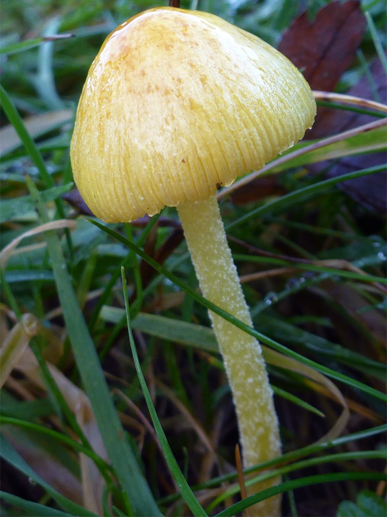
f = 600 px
| direct distance the mushroom cap at column 182, row 112–the point at column 124, row 121 (mm) | 6 |
| direct distance the point at column 263, row 85–the point at column 222, row 139 (mm) | 8 |
| the mushroom cap at column 182, row 112 depth estimate (mm) | 63 |
| the point at column 222, row 139 range from camera (mm) | 63 |
| sensor-to-point at column 190, row 174 distance (mm) | 62 |
